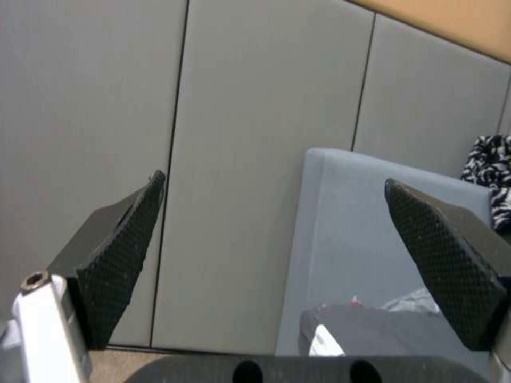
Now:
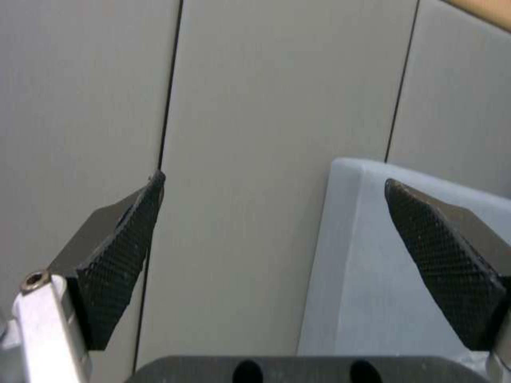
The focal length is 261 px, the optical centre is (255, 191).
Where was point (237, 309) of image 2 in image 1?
[233, 272]
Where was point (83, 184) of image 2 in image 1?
[110, 176]
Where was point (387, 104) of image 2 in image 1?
[351, 103]
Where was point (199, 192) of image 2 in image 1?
[201, 179]
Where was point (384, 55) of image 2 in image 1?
[347, 63]
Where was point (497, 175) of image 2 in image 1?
[446, 158]
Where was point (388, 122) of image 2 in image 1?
[353, 117]
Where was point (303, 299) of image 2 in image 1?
[286, 263]
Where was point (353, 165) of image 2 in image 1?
[319, 152]
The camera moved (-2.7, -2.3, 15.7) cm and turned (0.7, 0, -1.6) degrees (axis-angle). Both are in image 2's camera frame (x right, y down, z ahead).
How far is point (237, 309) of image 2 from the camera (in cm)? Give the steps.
In image 1: (233, 272)
Lens distortion: small, but non-square pixels can throw off triangulation
Depth ≈ 63.9 cm
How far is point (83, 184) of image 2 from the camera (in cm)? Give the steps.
In image 1: (110, 176)
Lens distortion: small
Corrected for the turn = (110, 176) rotated by (-0.7, 0, 1.6) degrees = (111, 175)
Shift in x = 111 - 83 = 28 px
Pixels from centre = 111 - 255 = -144 px
Depth = (focal length * move right - pixels from centre * move ahead) / shift = (261 * (-2.7) - (-144) * 15.7) / 28 = (-704.7 - (-2260.8)) / 28 = 1556.1 / 28 = 55.6 cm
